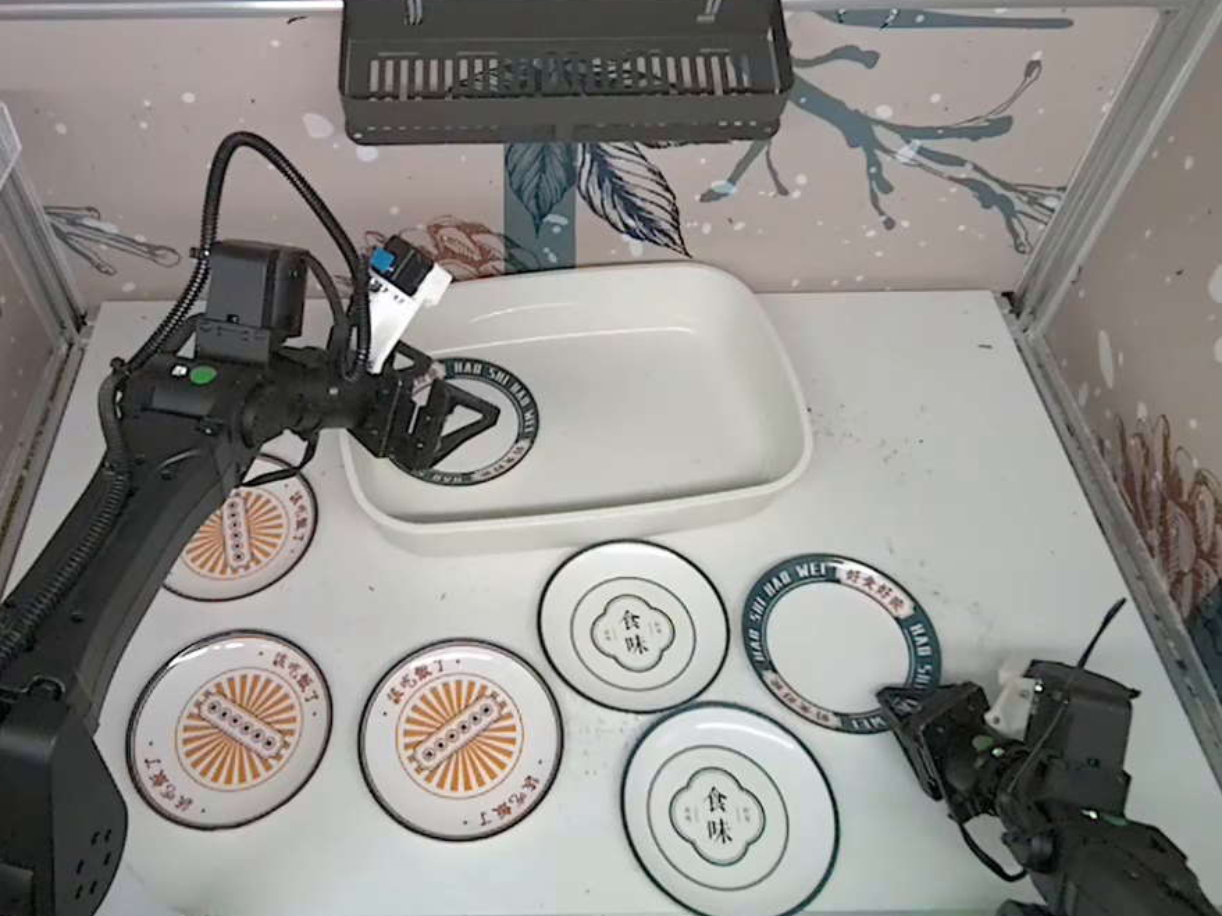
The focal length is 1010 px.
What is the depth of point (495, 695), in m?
0.914
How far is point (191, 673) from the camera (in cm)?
92.8
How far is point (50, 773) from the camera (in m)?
0.426
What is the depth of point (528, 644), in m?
0.951
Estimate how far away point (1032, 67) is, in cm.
103.9
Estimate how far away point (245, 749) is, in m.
0.886
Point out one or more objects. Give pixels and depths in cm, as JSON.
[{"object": "black hanging wire shelf", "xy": [465, 68], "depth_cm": 95.7}]
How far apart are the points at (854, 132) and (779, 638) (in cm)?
55.1
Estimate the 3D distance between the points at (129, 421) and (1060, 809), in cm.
63.2
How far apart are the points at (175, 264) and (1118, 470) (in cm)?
110.7
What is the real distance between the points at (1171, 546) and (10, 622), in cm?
106.9
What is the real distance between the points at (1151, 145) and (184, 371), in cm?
100.2
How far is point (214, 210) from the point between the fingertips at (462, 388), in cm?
24.7
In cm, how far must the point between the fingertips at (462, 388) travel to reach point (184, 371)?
25.7
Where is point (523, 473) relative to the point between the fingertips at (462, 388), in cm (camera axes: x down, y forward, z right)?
8.8, 25.7, 5.5
